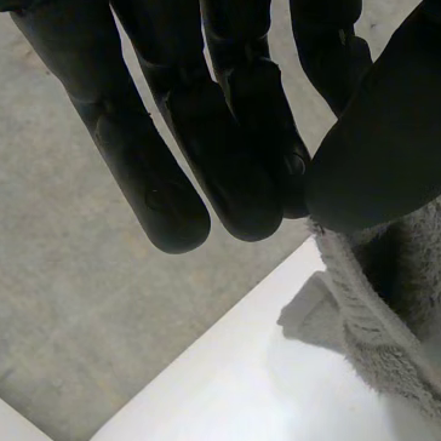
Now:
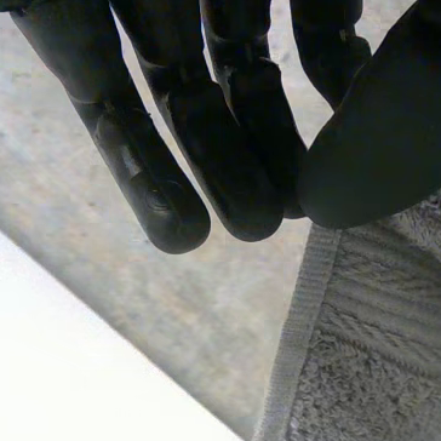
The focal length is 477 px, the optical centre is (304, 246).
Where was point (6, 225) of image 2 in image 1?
out of view
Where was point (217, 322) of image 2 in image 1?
out of view
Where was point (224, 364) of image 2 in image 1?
out of view
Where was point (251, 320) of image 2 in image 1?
out of view
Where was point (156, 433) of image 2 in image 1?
out of view
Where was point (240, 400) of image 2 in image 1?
out of view
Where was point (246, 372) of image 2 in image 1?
out of view
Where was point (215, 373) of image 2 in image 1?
out of view
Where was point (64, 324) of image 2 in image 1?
out of view
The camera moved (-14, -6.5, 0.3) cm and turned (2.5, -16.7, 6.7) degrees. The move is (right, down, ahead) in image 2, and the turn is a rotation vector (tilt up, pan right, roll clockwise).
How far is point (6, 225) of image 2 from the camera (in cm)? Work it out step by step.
Same point in image 1: out of view, so can't triangulate
Estimated depth ≈ 65.0 cm
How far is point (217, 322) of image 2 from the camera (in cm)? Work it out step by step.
Same point in image 1: out of view, so can't triangulate
Estimated depth ≈ 66.1 cm
